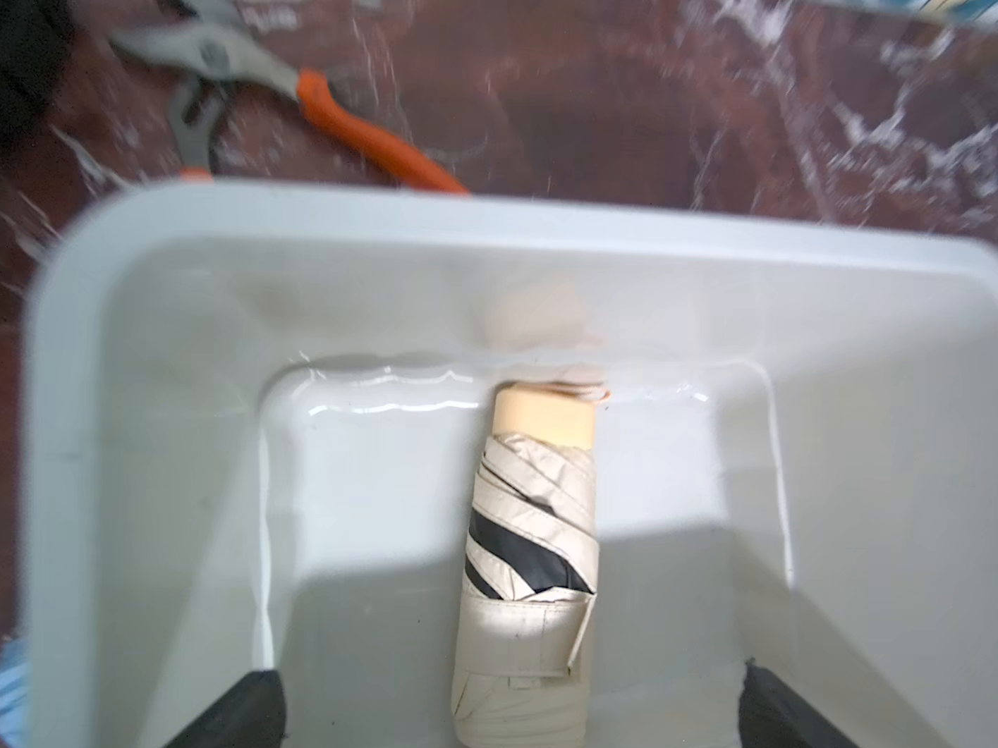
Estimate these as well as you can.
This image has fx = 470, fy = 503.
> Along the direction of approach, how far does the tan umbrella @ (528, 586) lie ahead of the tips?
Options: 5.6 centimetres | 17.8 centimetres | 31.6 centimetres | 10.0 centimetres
10.0 centimetres
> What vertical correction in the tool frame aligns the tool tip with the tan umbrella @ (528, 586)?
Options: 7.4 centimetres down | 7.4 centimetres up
7.4 centimetres down
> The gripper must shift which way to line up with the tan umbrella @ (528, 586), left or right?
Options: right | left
right
